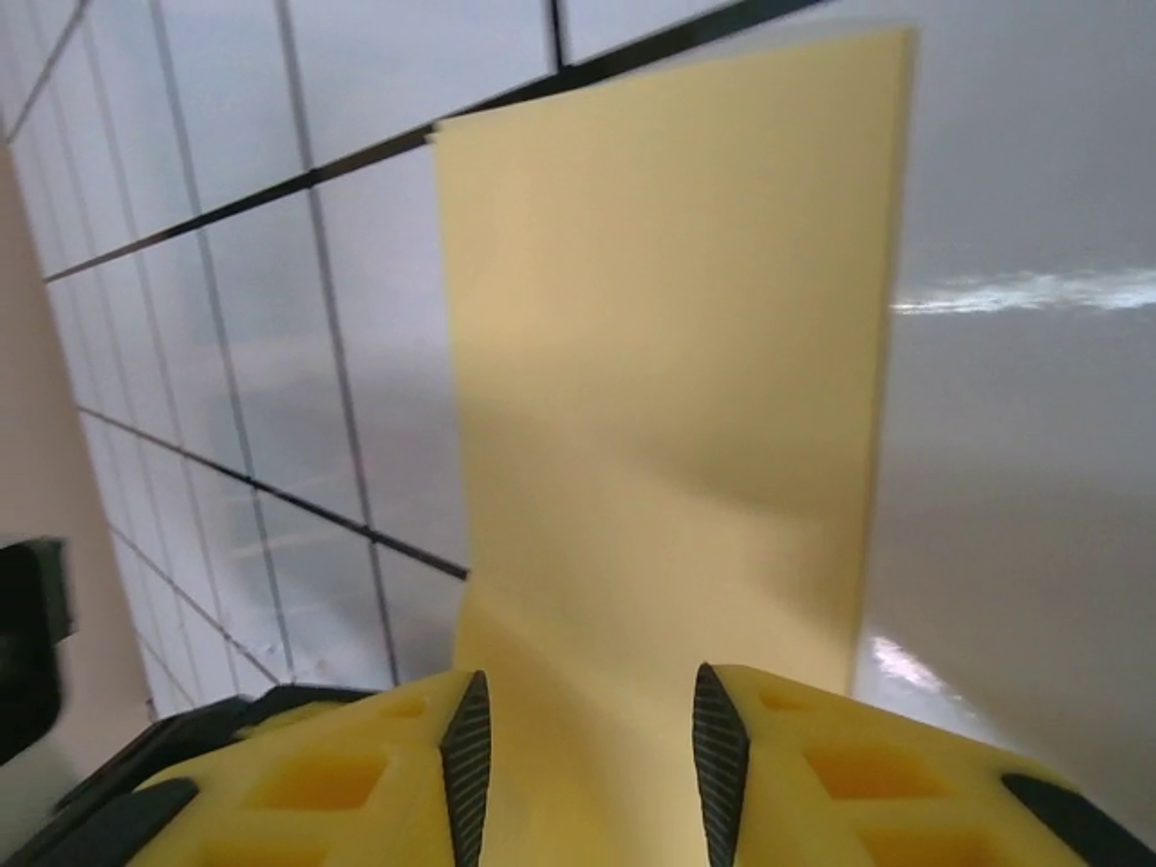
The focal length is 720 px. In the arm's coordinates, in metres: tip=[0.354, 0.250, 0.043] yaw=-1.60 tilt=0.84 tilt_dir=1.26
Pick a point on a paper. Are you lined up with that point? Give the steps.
Paper: pixel (669, 326)
Spot straight below the gripper: (739, 618)
Error right in the picture ~ -0.013 m
Error up in the picture ~ 0.046 m
Picture right, in the arm's axes = (cos(yaw), sin(yaw)) = (cos(-1.60), sin(-1.60)) = (-0.029, -1.000)
Picture up, in the arm's axes = (-sin(yaw), cos(yaw)) = (1.000, -0.029)
Move = error right * picture right + error up * picture up = -0.013 * (-0.029, -1.000) + 0.046 * (1.000, -0.029) = (0.046, 0.012) m
New position = tip + move = (0.354, 0.250) + (0.046, 0.012) = (0.400, 0.262) m
Length of the move = sqrt(0.046**2 + 0.012**2) = 0.048 m
Lined up (within 0.02 m)? 0.048 >= 0.02, so no
